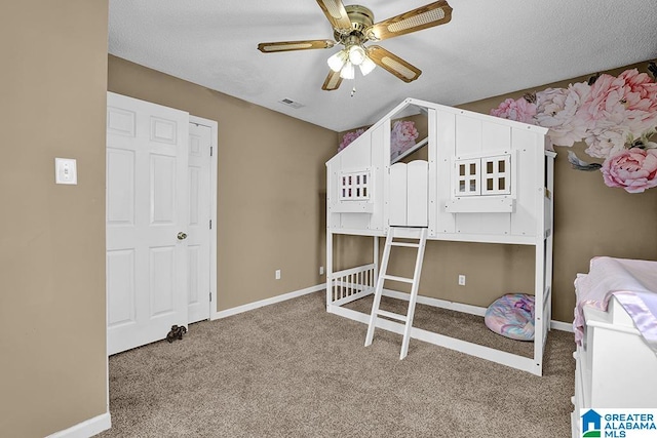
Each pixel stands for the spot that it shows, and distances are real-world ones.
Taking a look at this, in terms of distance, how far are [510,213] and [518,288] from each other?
1315mm

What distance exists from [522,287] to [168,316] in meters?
3.45

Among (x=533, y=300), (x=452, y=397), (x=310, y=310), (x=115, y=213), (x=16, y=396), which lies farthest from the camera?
(x=310, y=310)

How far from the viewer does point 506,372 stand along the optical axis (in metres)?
2.12

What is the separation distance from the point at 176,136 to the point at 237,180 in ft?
2.63

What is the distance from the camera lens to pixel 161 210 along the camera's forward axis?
2635 millimetres

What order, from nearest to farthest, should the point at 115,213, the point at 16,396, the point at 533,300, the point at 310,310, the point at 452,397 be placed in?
the point at 16,396 < the point at 452,397 < the point at 115,213 < the point at 533,300 < the point at 310,310

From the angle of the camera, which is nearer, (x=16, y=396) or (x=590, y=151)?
(x=16, y=396)

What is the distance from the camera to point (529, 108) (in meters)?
3.00

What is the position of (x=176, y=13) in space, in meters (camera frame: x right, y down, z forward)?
(-0.99, -1.33, 1.94)

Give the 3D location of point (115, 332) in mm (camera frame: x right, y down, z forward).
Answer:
(-1671, 894, 2350)

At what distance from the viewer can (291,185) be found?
3.96m

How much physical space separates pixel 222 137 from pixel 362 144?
1.50m

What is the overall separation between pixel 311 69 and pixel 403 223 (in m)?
1.61

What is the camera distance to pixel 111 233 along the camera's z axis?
7.67 ft

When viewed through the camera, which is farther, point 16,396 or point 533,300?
point 533,300

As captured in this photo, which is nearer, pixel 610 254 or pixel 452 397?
pixel 452 397

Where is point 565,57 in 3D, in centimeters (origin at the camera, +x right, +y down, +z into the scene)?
(190, -129, 240)

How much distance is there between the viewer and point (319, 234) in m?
4.37

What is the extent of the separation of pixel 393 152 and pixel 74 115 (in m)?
3.24

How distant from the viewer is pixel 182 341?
8.63 ft

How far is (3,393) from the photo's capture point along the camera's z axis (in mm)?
1268

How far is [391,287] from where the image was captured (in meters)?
4.09
